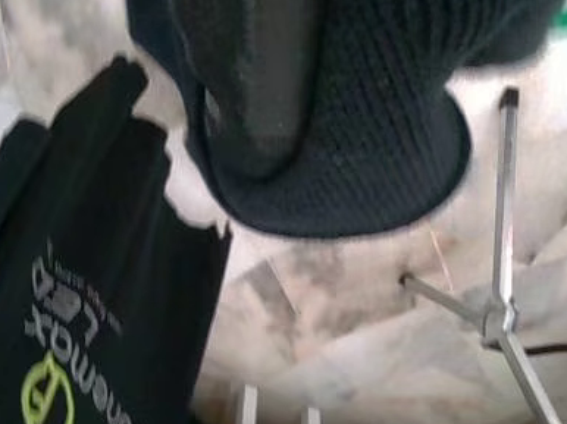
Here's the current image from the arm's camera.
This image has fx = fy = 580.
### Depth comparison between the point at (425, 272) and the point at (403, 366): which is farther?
The point at (403, 366)

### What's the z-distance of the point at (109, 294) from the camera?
~62 centimeters

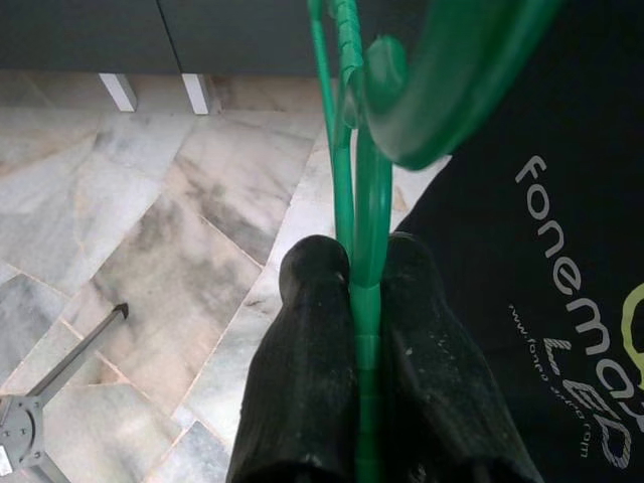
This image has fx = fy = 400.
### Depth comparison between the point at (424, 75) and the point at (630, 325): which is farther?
The point at (630, 325)

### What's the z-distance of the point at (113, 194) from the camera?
~92 centimeters

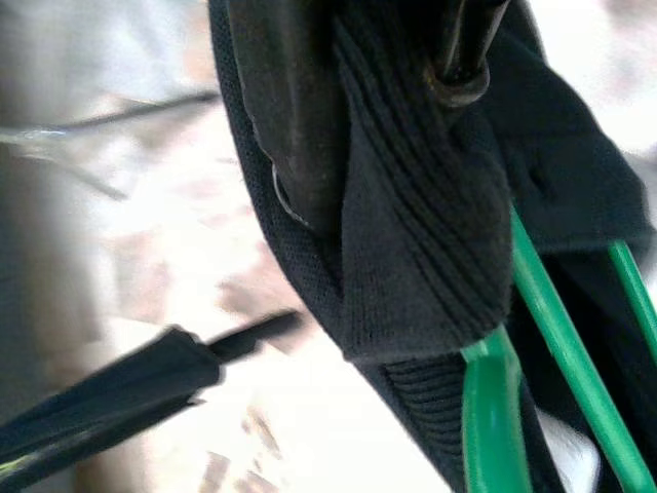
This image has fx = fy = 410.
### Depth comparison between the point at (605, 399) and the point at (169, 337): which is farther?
The point at (169, 337)

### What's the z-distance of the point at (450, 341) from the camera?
~6 centimeters

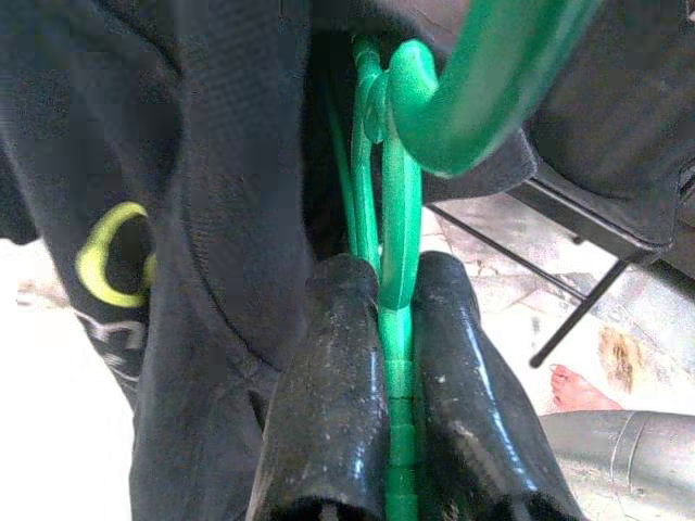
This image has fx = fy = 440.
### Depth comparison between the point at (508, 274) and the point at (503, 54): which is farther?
The point at (508, 274)

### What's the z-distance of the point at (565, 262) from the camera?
~112 centimeters

